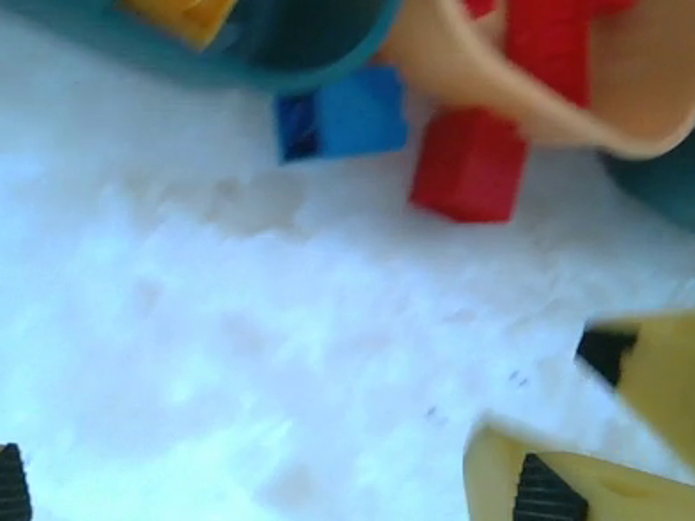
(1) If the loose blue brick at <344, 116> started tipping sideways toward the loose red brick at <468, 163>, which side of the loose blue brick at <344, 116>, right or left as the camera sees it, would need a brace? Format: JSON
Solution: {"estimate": "right"}
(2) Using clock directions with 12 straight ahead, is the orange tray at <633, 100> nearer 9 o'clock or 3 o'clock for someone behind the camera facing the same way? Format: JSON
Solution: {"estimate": "3 o'clock"}
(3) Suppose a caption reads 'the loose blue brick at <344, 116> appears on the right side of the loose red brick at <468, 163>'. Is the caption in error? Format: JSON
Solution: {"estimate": "yes"}
